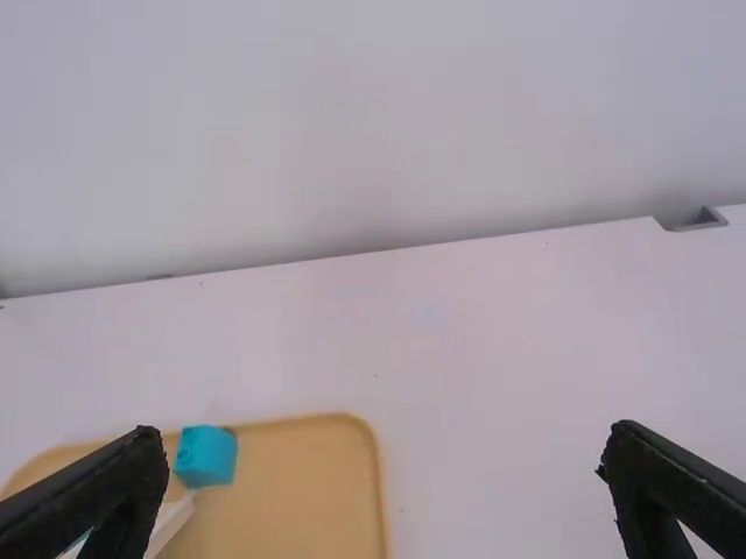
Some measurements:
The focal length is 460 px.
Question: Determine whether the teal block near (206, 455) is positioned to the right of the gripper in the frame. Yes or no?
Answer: No

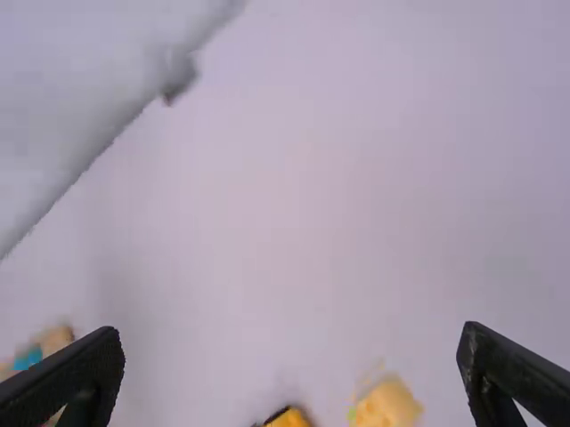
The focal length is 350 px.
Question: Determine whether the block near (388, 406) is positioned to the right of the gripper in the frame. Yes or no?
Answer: Yes

